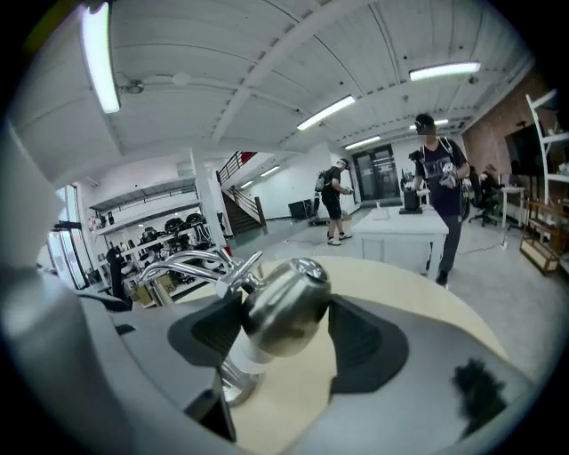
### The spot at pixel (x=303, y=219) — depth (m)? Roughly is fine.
4.71 m

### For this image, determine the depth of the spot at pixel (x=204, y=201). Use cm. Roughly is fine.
233 cm

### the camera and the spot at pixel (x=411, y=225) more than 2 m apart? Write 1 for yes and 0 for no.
0

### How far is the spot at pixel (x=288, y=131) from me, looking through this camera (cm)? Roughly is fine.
317 cm

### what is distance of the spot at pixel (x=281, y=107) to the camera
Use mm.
2105 mm

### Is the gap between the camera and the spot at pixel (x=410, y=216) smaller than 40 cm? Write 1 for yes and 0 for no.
0

